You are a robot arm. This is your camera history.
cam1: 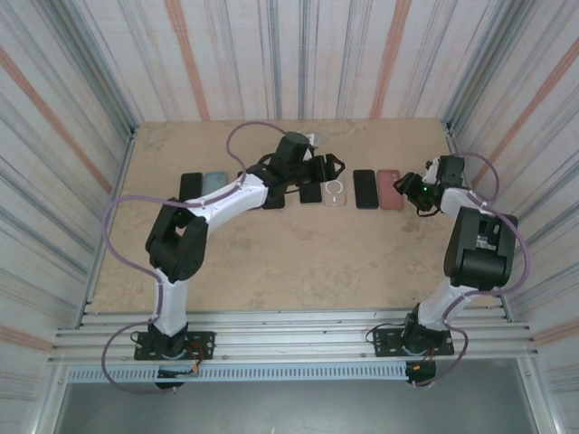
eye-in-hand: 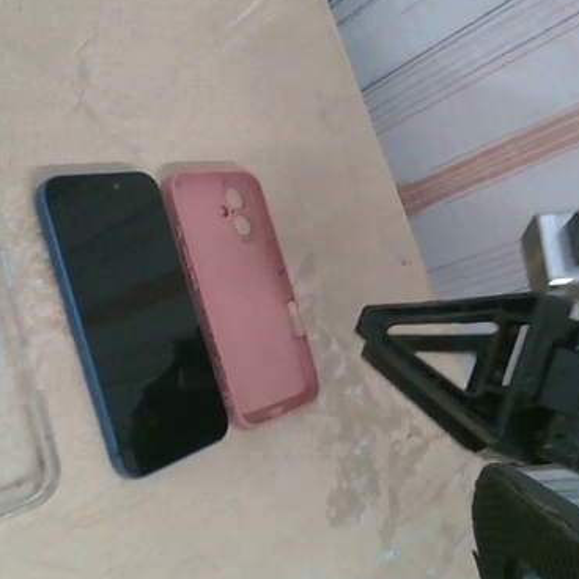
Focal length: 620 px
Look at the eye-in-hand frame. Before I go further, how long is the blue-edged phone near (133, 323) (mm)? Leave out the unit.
147
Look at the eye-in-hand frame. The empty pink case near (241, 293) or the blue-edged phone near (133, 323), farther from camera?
empty pink case
